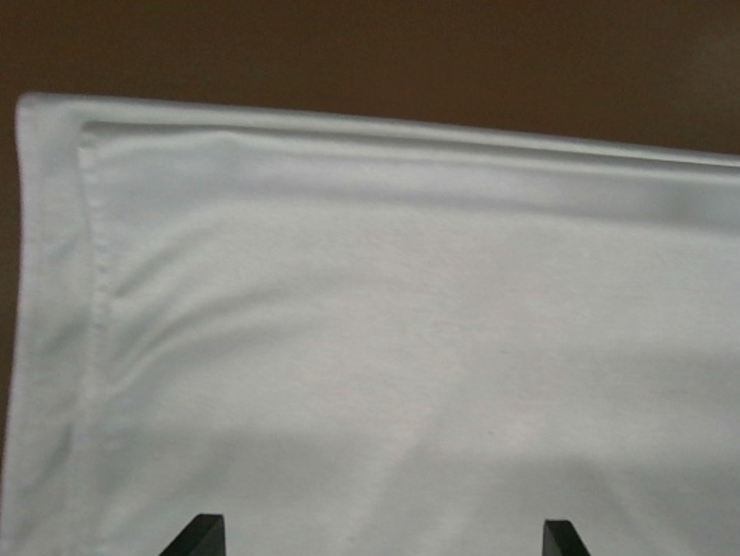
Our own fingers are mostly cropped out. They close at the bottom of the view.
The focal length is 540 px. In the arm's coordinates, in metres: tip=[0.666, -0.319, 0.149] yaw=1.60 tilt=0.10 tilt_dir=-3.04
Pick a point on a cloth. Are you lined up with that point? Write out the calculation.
Cloth: at (388, 344)
Spot straight below the gripper: (404, 449)
Offset right in the picture ≈ -0.007 m
Offset up in the picture ≈ 0.062 m
Picture right, in the arm's axes = (cos(yaw), sin(yaw)) = (cos(1.60), sin(1.60)) = (-0.029, 1.000)
Picture up, in the arm's axes = (-sin(yaw), cos(yaw)) = (-1.000, -0.029)
Move = offset right × picture right + offset up × picture up = -0.007 × (-0.029, 1.000) + 0.062 × (-1.000, -0.029) = (-0.062, -0.009) m
Target = tip + move = (0.666, -0.319) + (-0.062, -0.009) = (0.604, -0.328) m
Length of the move = √((-0.062)² + (-0.009)²) = 0.063 m
Lined up (within 0.02 m)? 0.063 ≥ 0.02, so no
